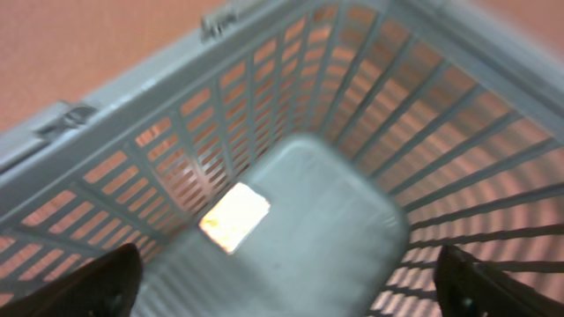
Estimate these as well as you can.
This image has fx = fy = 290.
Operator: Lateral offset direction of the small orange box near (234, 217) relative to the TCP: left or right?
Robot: My answer: left.
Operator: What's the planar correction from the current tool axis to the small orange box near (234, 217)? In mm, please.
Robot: Move the gripper 64 millimeters left and 164 millimeters down.
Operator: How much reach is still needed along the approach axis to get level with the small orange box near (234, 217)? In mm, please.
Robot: Roughly 237 millimeters ahead of the tips.
